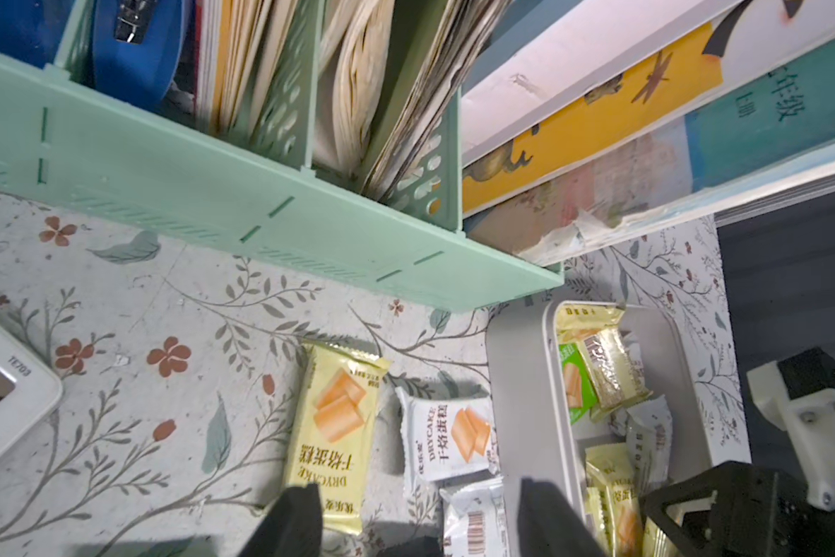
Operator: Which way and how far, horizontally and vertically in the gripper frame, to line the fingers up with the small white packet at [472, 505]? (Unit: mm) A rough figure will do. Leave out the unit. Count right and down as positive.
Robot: 36, 173
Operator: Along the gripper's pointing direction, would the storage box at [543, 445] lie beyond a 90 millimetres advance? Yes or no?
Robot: yes
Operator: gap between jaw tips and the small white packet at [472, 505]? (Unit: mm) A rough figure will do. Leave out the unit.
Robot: 215
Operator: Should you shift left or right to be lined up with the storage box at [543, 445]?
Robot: right
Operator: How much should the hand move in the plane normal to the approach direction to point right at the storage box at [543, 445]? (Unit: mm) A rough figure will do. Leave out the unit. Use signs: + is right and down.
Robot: 82, 155
